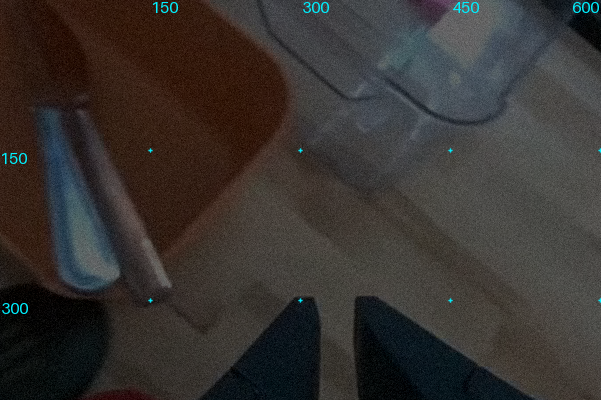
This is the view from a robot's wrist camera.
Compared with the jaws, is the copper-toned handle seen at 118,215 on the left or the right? left
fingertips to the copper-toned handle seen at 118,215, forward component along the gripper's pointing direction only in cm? 11.8
